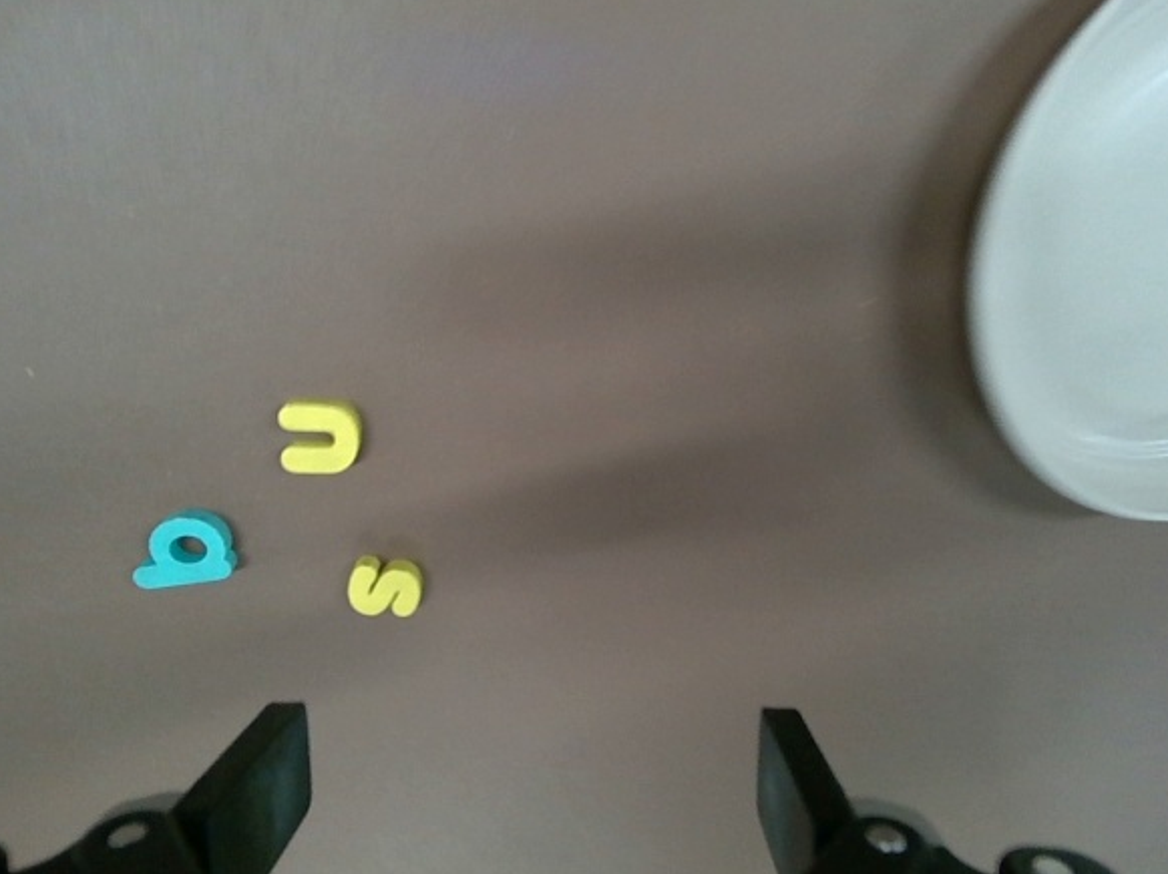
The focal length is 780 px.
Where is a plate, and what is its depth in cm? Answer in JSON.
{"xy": [1098, 310], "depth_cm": 26.6}
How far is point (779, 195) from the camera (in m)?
0.247
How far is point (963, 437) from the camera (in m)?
0.285
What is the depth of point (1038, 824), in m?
0.362
